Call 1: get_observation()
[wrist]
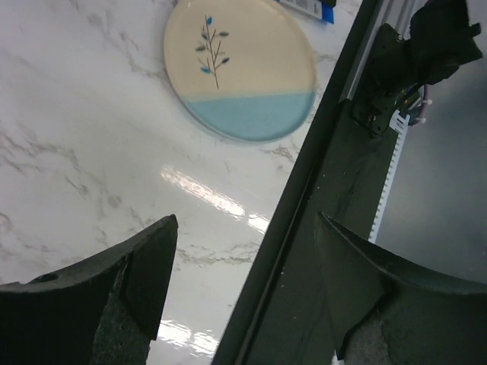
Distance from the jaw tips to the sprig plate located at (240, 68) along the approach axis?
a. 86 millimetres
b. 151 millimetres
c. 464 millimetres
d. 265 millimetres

d

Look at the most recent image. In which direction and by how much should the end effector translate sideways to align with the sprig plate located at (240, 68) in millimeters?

7 millimetres left.

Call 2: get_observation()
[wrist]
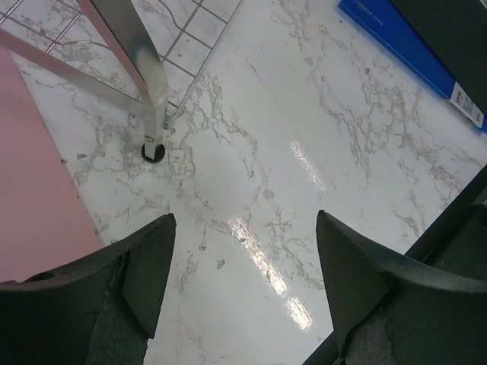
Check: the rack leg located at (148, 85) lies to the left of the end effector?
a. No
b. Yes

b

